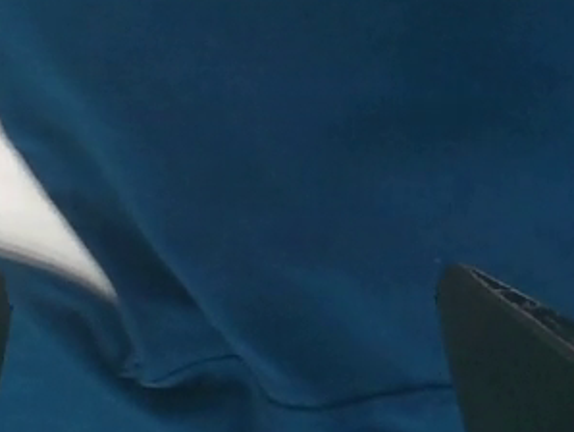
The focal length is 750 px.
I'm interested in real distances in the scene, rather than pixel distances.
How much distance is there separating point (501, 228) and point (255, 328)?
78 millimetres

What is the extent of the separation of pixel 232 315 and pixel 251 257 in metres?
0.021

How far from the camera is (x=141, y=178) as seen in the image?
0.220 meters

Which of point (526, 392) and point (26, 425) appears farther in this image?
point (26, 425)

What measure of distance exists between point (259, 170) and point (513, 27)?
2.95 inches

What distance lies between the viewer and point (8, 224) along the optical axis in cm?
24.1

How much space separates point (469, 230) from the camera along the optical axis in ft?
0.668

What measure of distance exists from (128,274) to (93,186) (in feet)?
0.100

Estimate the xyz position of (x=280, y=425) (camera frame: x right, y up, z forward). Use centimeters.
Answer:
(-0.2, -6.6, 24.1)

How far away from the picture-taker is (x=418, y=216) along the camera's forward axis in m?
0.205

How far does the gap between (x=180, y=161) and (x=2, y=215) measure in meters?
0.069

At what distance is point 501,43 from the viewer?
0.184 meters

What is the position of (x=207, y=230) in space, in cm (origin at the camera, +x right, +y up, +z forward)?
(-2.4, -0.4, 22.1)

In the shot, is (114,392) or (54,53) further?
(114,392)

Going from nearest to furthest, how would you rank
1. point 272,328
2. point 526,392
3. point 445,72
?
point 526,392 < point 445,72 < point 272,328

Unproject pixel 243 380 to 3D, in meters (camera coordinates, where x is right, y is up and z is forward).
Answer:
(-0.014, -0.052, 0.238)

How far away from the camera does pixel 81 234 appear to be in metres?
0.234

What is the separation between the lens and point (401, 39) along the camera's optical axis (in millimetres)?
189

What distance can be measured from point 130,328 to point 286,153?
0.081 m

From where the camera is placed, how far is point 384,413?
0.756 ft

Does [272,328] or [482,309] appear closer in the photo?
[482,309]

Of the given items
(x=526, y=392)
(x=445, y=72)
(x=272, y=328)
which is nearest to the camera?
(x=526, y=392)

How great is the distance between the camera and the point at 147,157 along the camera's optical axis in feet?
0.709
